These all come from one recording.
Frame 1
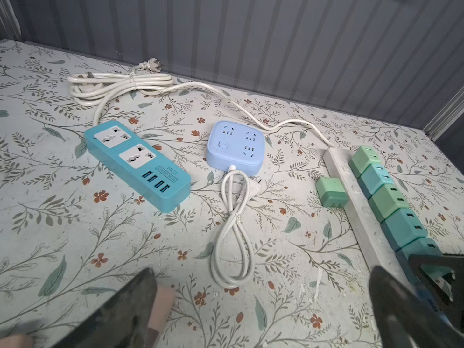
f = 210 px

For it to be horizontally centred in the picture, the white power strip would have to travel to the left.
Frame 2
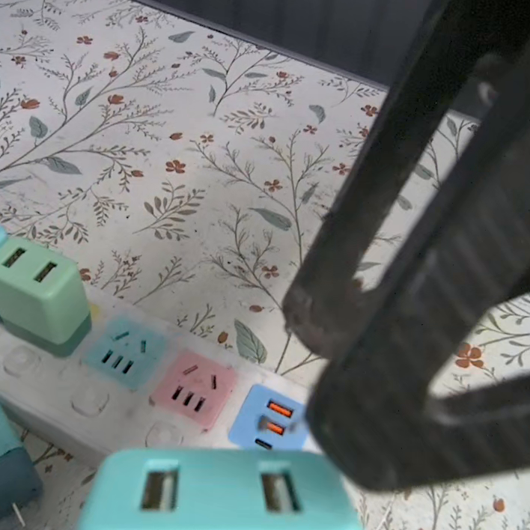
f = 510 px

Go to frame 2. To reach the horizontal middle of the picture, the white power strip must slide right.
